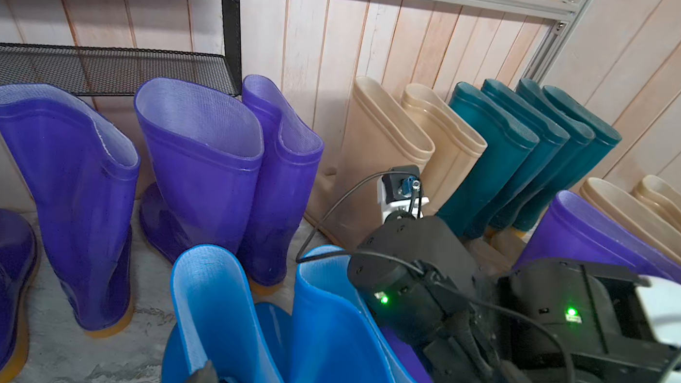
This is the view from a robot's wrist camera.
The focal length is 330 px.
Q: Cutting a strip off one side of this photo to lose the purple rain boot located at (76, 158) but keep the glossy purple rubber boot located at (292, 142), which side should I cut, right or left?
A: left
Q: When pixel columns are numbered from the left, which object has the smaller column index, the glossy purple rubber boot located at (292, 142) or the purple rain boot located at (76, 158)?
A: the purple rain boot
